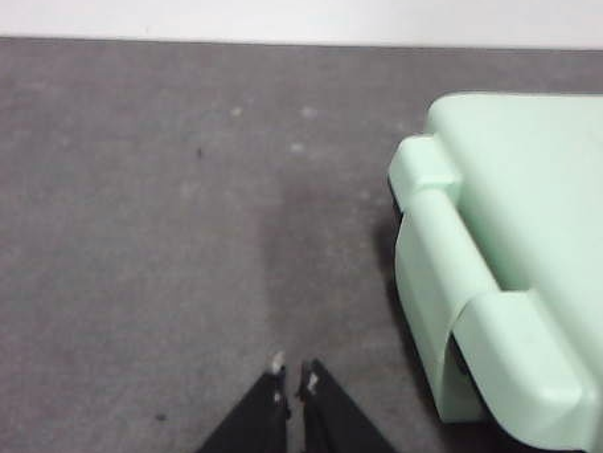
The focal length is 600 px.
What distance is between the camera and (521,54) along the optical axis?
2.292 ft

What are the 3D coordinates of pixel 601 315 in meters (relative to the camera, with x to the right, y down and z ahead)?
(0.092, 0.028, 0.187)

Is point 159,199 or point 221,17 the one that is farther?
point 221,17

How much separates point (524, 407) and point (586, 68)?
0.594 metres

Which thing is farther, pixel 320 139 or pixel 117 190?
pixel 320 139

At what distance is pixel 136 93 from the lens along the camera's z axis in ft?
1.789

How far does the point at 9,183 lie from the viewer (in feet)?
1.324

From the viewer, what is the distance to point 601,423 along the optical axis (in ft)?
0.556

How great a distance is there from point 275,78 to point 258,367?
382 mm

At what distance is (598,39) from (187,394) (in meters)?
0.680

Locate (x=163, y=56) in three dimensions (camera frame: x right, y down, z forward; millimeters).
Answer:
(-145, -178, 632)

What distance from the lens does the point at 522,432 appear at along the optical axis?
17.8cm

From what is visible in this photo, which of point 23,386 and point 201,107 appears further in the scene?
point 201,107

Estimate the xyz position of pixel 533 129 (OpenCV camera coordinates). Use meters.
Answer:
(0.116, -0.049, 0.303)

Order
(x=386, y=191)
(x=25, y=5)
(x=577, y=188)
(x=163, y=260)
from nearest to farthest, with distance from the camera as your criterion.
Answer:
1. (x=577, y=188)
2. (x=163, y=260)
3. (x=386, y=191)
4. (x=25, y=5)

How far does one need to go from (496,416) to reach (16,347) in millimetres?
217

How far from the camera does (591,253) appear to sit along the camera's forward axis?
0.214 metres

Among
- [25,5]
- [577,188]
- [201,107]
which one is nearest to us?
[577,188]

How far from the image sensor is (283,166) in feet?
1.463

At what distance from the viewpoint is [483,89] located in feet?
1.970

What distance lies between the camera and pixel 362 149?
47.7 centimetres

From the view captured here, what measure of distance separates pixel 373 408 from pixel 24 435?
0.146 meters

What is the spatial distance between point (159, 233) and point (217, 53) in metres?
0.343
